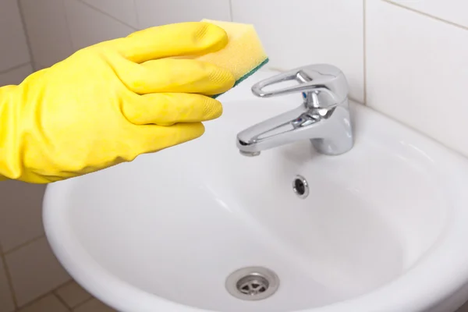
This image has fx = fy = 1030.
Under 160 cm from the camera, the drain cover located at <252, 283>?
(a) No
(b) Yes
(b)
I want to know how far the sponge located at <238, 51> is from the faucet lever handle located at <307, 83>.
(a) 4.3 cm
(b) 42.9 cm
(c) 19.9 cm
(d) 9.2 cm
(d)
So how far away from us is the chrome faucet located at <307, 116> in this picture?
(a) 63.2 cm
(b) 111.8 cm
(b)
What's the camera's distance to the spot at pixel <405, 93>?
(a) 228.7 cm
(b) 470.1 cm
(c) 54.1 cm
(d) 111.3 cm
(d)
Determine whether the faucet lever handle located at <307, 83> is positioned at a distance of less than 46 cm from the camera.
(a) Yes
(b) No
(b)
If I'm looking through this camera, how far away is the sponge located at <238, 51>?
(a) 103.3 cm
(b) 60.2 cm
(a)
